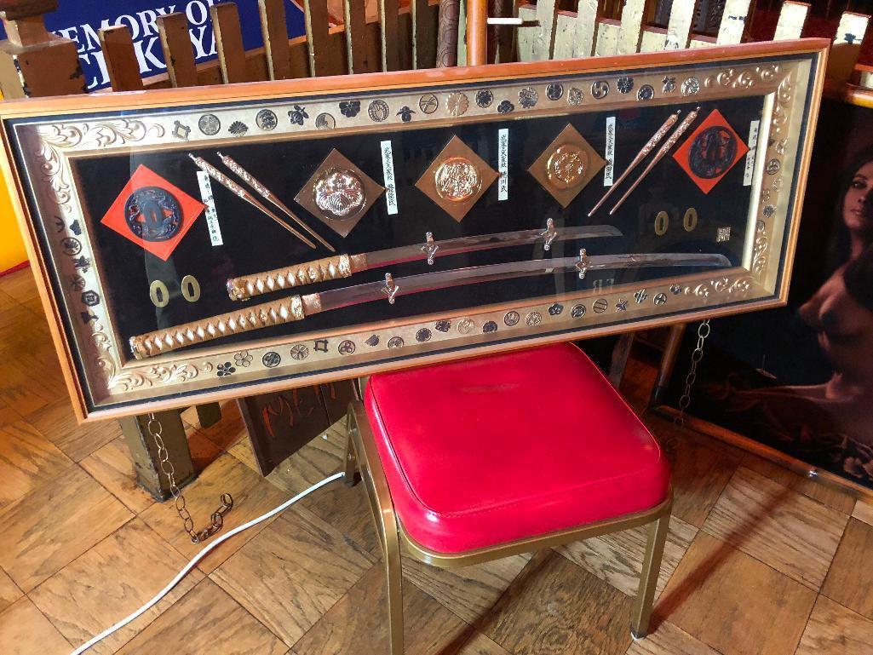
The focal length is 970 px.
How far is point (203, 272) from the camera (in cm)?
132.2
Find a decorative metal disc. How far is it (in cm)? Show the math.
Position in the image: (152, 214)
Edges: (128, 198), (178, 230)
Span in pixels = √((178 - 128)² + (230 - 198)²) = 59 px
Physical span ≈ 7.8 cm
Depth = focal length × physical span / span in pixels = 970 × 7.8 / 59 = 128.2 cm
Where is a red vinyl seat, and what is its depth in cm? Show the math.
Position in the image: (511, 449)
Edges: (377, 444), (663, 454)
Span in pixels = √((663 - 377)² + (454 - 444)²) = 286 px
Physical span ≈ 41.7 cm
Depth = focal length × physical span / span in pixels = 970 × 41.7 / 286 = 141.4 cm
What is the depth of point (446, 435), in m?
1.433
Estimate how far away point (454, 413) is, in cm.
146.8
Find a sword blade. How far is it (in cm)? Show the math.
Position in the image: (507, 273)
Edges: (318, 295), (723, 255)
Span in pixels = √((723 - 318)² + (295 - 255)²) = 407 px
Physical span ≈ 60.2 cm
Depth = focal length × physical span / span in pixels = 970 × 60.2 / 407 = 143.5 cm
